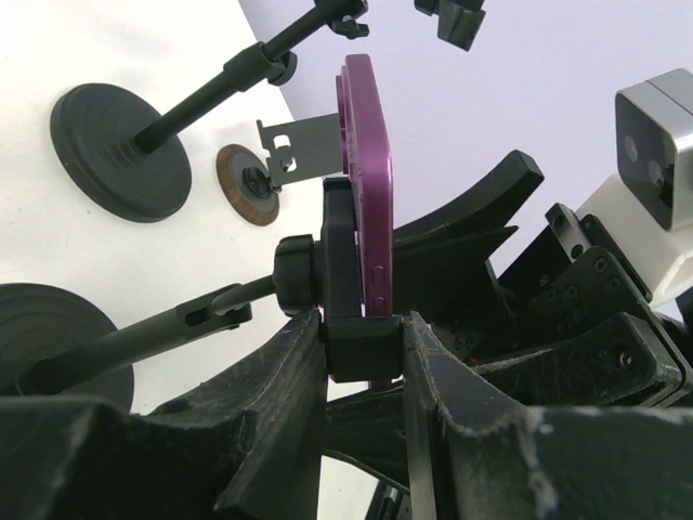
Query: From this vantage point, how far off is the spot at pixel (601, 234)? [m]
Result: 0.184 m
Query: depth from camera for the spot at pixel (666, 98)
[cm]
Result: 14.6 cm
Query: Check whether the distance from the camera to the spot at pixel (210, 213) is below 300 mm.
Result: No
